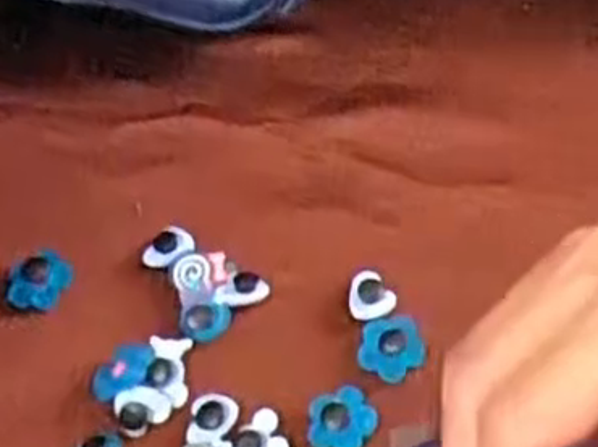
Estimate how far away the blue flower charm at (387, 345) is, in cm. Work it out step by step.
Opposite edges: (391, 315), (391, 385)
Real size ≈ 2.7 cm
Apparent size = 385 − 315 = 70 px
Focal length ≈ 1060 px
Depth = focal length × real size / apparent size = 1060 × 2.7 / 70 = 40.9 cm
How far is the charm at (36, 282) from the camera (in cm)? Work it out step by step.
Opposite edges: (1, 282), (72, 282)
Real size ≈ 2.9 cm
Apparent size = 72 − 1 = 71 px
Depth = focal length × real size / apparent size = 1060 × 2.9 / 71 = 43.3 cm
